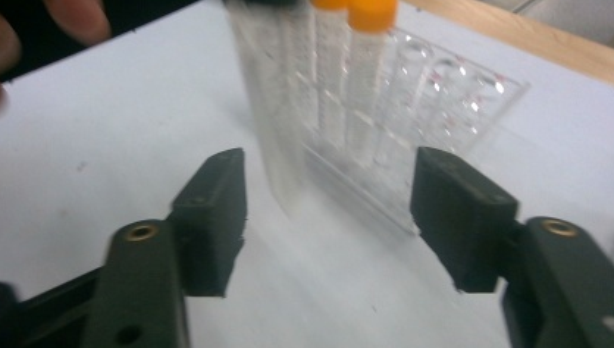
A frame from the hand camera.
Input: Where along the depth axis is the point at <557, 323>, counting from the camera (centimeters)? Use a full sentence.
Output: The camera sees the point at <557, 323> at a depth of 5 centimeters.
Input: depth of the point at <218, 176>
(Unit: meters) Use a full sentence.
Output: The point at <218, 176> is at a depth of 0.08 meters.
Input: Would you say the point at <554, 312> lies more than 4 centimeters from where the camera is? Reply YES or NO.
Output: YES
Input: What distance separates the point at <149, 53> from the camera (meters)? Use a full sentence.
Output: The estimated depth of the point at <149, 53> from the camera is 0.33 meters.
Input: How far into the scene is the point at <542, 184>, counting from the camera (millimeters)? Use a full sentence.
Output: Relative to the camera, the point at <542, 184> sits at a depth of 220 millimeters.
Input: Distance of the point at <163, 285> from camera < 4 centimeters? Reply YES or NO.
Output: NO
